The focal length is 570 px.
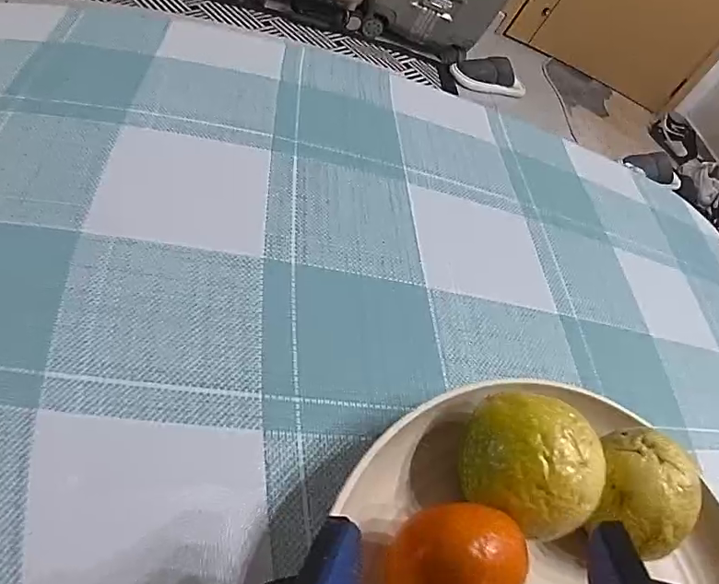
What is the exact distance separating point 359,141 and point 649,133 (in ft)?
6.840

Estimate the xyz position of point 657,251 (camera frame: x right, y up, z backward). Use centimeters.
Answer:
(21.5, 3.6, -37.5)

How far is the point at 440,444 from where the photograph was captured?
0.185 m

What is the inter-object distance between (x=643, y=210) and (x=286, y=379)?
34.0cm

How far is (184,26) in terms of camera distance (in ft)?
1.074

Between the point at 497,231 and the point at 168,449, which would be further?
the point at 497,231

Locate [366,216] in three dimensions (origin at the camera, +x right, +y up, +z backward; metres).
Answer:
(0.003, 0.036, -0.270)

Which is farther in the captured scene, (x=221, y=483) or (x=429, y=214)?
(x=429, y=214)

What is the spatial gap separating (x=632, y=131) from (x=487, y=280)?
196.2cm

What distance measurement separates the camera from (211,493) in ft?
0.535

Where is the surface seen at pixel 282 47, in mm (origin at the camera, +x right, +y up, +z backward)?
(-56, 161, -349)

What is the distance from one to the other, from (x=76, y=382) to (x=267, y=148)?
0.500ft

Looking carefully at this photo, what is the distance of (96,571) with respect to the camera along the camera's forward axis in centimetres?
13.5

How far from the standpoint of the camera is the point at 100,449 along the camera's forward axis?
15.9 cm

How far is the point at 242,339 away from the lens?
0.203 meters

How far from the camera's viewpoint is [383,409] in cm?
20.5

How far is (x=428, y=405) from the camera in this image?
17.6 centimetres

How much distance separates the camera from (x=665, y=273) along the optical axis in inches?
14.20

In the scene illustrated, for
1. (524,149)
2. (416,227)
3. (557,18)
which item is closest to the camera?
(416,227)

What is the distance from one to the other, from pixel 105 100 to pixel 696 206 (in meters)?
1.810

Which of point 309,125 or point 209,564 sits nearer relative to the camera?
point 209,564

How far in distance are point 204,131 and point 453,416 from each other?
0.607 feet

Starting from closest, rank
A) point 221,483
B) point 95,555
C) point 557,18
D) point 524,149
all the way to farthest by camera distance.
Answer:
point 95,555, point 221,483, point 524,149, point 557,18
